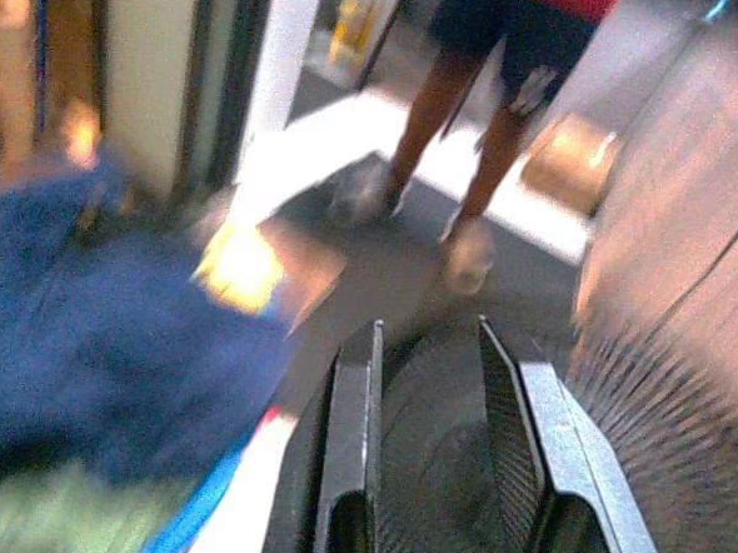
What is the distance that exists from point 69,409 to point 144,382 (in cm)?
3.9

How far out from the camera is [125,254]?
36.3 cm

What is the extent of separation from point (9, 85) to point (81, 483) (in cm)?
106.1

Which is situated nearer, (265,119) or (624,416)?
(624,416)

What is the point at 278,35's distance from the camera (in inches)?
43.29

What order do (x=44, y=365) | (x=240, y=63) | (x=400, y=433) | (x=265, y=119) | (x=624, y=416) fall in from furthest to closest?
(x=265, y=119) > (x=240, y=63) > (x=400, y=433) > (x=624, y=416) > (x=44, y=365)

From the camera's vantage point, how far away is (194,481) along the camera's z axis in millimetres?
285

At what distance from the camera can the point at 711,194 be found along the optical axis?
1.014 m

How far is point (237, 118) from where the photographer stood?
44.10 inches

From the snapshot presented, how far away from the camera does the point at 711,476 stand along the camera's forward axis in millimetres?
318

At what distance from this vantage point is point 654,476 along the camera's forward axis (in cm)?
33.5

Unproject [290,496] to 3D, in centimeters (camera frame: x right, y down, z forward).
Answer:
(-1.1, 3.0, 7.0)

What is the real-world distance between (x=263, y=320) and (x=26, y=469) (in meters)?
0.151

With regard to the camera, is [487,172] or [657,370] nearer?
[657,370]

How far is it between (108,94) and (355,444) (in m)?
1.245

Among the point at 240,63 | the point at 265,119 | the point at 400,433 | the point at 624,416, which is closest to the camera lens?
the point at 624,416

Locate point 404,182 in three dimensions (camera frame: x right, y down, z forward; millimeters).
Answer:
(101, -268, 1432)

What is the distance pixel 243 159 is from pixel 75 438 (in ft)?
3.434

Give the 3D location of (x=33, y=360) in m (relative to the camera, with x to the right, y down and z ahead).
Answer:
(-0.174, 0.044, 0.264)

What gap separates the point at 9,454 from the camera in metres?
0.244

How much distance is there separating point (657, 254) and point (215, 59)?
1032 millimetres

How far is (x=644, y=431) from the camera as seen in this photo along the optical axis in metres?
0.329
